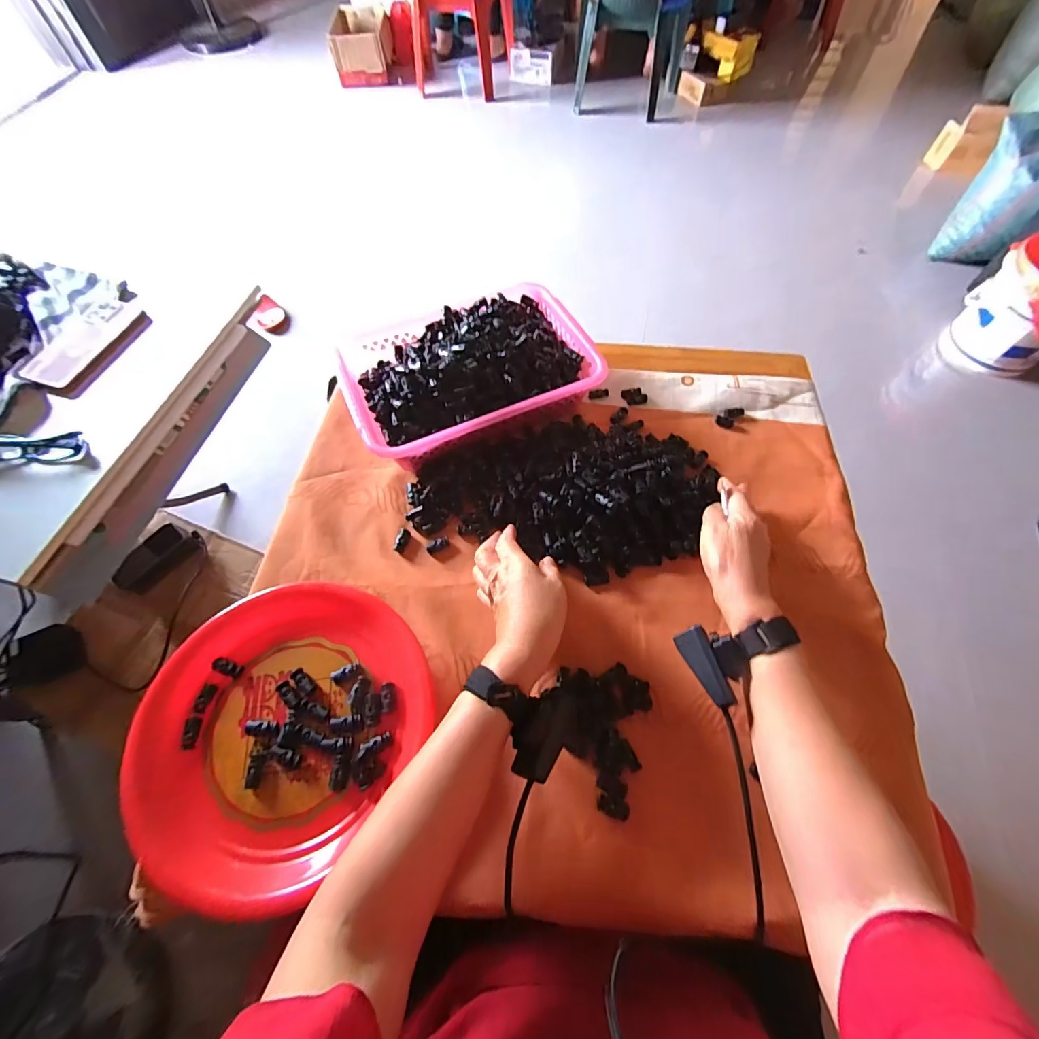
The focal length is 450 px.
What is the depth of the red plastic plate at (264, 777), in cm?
41.6
